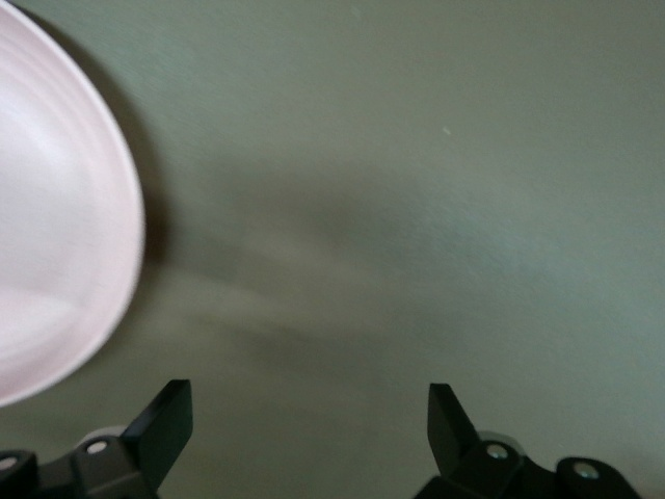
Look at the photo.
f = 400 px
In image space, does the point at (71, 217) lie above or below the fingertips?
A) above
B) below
A) above
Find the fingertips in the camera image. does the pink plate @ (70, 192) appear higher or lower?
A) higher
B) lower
A) higher
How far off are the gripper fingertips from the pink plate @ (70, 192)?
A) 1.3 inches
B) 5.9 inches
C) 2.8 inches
B) 5.9 inches
